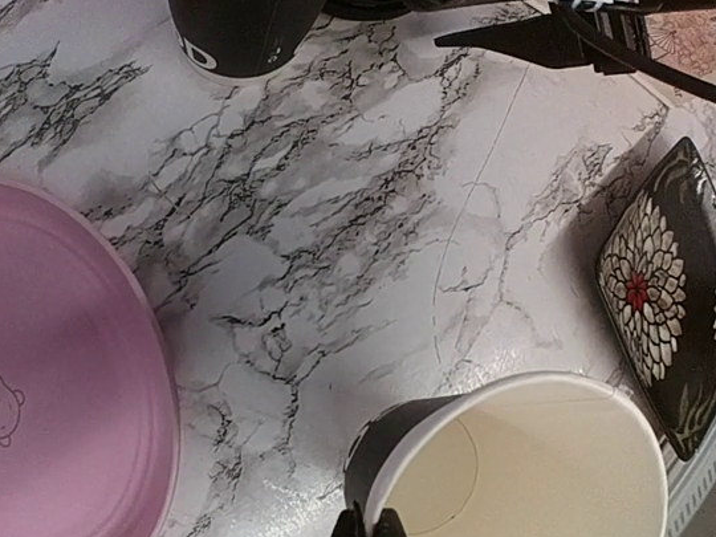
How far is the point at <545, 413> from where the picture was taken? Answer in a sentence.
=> The range from the camera to the point at <545, 413> is 0.121 meters.
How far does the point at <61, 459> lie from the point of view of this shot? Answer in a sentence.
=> Relative to the camera, the point at <61, 459> sits at a depth of 0.160 meters.
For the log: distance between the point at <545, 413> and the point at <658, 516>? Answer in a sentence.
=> The point at <658, 516> lies at a distance from the point at <545, 413> of about 0.047 meters.
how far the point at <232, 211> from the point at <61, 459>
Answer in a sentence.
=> The segment joining the point at <232, 211> and the point at <61, 459> has a length of 0.143 meters.
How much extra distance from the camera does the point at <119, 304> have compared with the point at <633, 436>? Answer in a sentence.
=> The range offset of the point at <119, 304> beyond the point at <633, 436> is 0.075 meters.
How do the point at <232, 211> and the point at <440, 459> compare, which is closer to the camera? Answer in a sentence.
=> In the comparison between the point at <232, 211> and the point at <440, 459>, the closer to the camera is the point at <440, 459>.
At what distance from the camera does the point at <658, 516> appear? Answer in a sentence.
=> Seen from the camera, the point at <658, 516> lies at a depth of 0.090 meters.
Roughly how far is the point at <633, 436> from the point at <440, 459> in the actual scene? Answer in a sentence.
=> distance from the point at <633, 436> to the point at <440, 459> is roughly 0.077 meters
